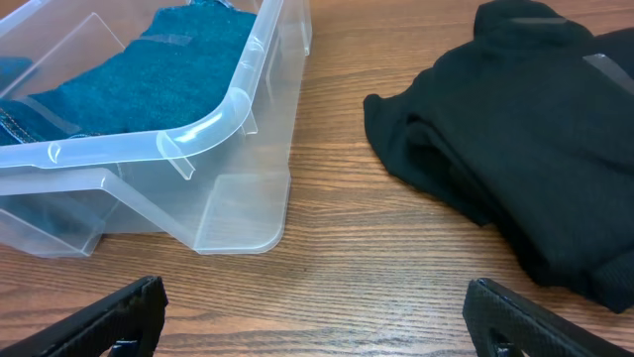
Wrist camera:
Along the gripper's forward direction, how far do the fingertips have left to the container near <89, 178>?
I'd say 72mm.
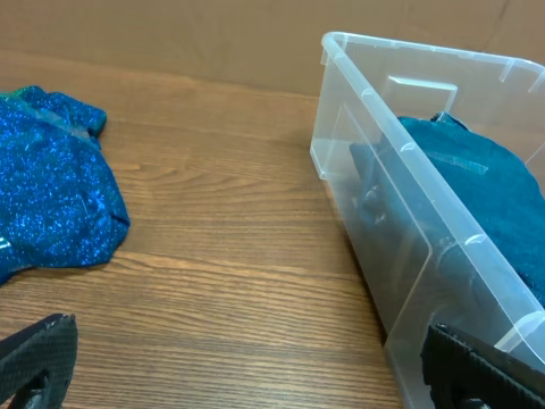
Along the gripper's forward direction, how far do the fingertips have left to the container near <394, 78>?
I'd say 380mm.
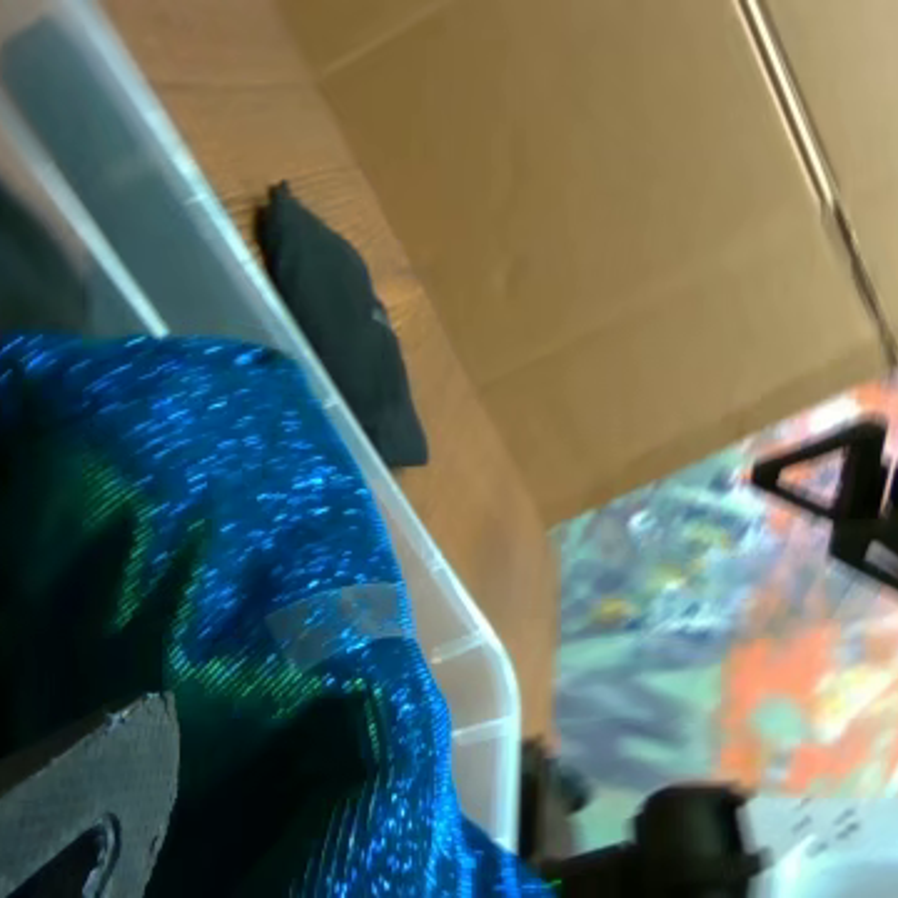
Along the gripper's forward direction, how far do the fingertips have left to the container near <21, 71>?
I'd say 182mm.
